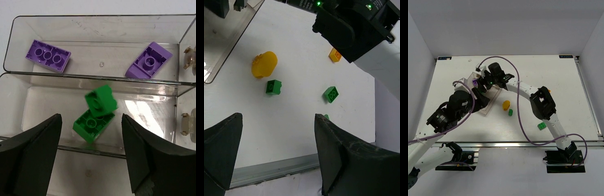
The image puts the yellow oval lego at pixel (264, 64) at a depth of 38.8 centimeters.
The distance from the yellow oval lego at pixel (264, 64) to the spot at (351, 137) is 32.5 centimeters.
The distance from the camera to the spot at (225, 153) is 10.4 centimeters.
